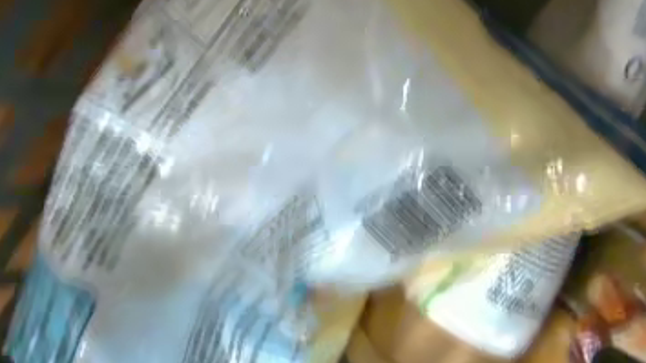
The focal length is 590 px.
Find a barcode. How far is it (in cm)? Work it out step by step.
Position in the image: (429, 210)
Edge pixels: (383, 245), (463, 183)
Span in pixels = √((463 - 383)² + (245 - 183)²) = 101 px
Real span ≈ 2.5 cm
Distance = focal length × real span / span in pixels = 590 × 2.5 / 101 = 14.6 cm
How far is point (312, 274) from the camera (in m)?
0.157
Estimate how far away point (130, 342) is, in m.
0.160
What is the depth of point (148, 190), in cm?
15.3
